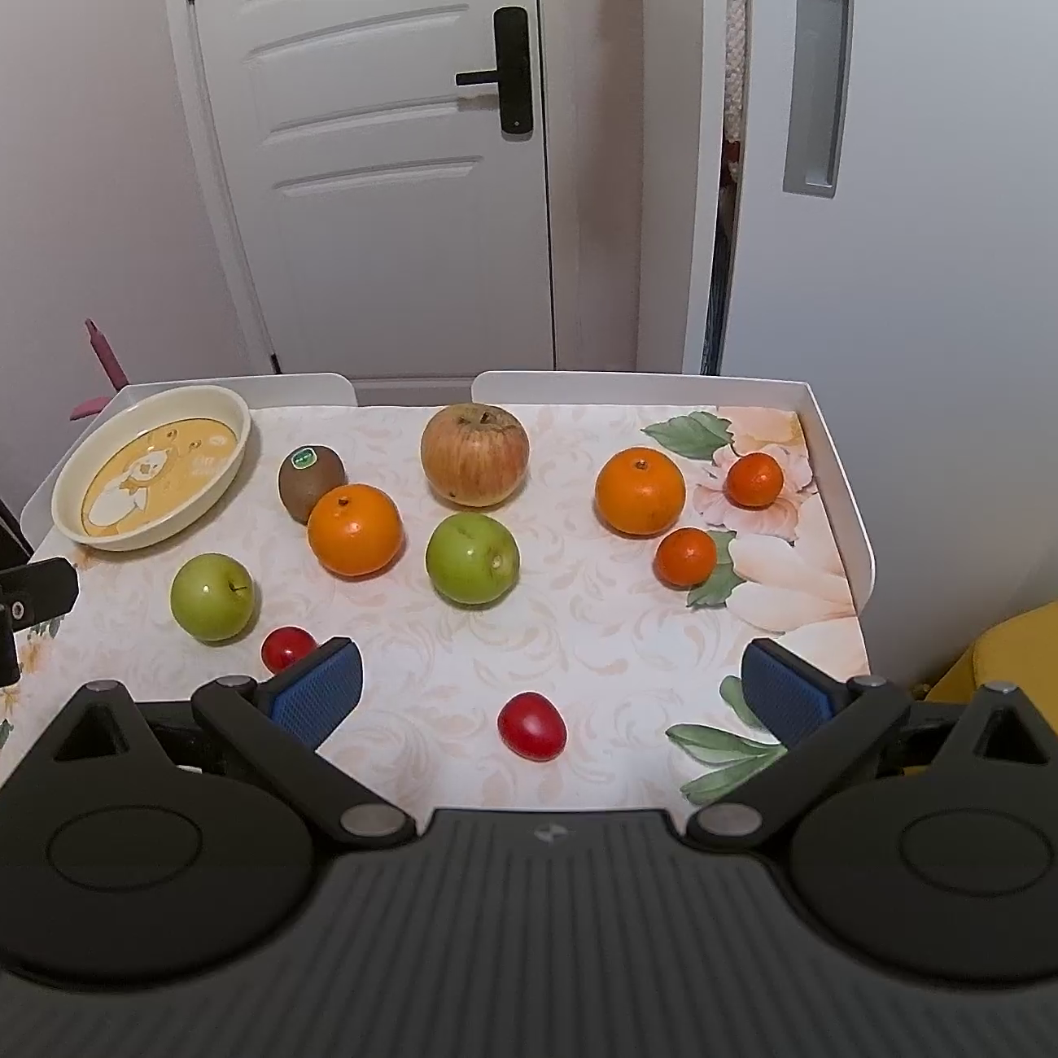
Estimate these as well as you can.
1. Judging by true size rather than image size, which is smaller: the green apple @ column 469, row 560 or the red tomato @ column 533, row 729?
red tomato
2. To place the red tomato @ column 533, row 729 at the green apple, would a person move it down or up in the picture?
up
